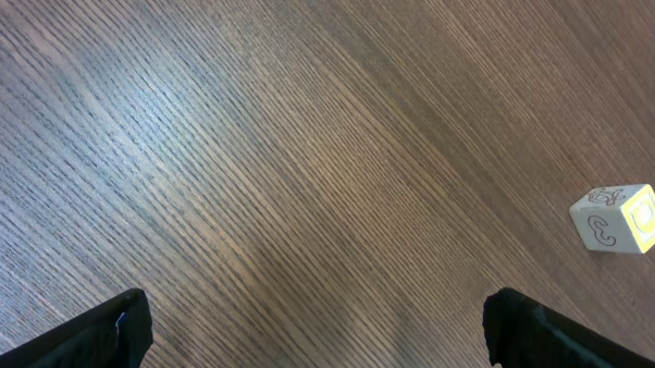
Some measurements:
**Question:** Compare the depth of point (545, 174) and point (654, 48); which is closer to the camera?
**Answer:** Point (545, 174)

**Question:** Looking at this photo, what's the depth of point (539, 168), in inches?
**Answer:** Approx. 8.7 inches

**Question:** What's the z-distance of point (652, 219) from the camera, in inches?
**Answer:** Approx. 7.8 inches

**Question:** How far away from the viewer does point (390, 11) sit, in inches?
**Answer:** Approx. 8.0 inches

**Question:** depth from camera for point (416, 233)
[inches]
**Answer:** Approx. 7.4 inches

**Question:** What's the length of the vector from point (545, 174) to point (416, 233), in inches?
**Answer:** Approx. 4.0 inches

